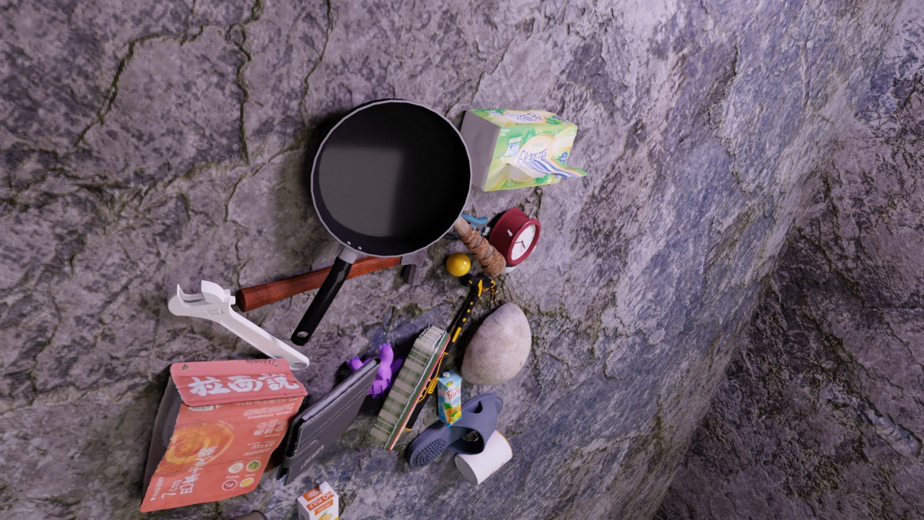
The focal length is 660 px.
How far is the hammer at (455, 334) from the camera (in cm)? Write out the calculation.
Edge pixels: (469, 273), (411, 429)
Actual size parallel to the image plane ≈ 30.4 cm
Apparent size = √((469 - 411)² + (429 - 273)²) = 166 px
Distance from the camera = focal length × actual size / apparent size = 660 × 30.4 / 166 = 120.9 cm
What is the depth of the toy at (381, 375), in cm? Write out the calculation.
Edge pixels: (351, 372), (389, 343)
Actual size parallel to the image plane ≈ 7.7 cm
Apparent size = √((389 - 351)² + (372 - 343)²) = 48 px
Distance from the camera = focal length × actual size / apparent size = 660 × 7.7 / 48 = 105.9 cm
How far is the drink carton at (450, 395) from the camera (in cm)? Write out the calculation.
Edge pixels: (449, 371), (449, 426)
Actual size parallel to the image plane ≈ 10.8 cm
Apparent size = 426 - 371 = 55 px
Distance from the camera = focal length × actual size / apparent size = 660 × 10.8 / 55 = 129.6 cm
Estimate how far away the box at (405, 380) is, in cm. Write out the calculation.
Edge pixels: (438, 327), (378, 446)
Actual size parallel to the image plane ≈ 22.6 cm
Apparent size = √((438 - 378)² + (446 - 327)²) = 133 px
Distance from the camera = focal length × actual size / apparent size = 660 × 22.6 / 133 = 112.2 cm
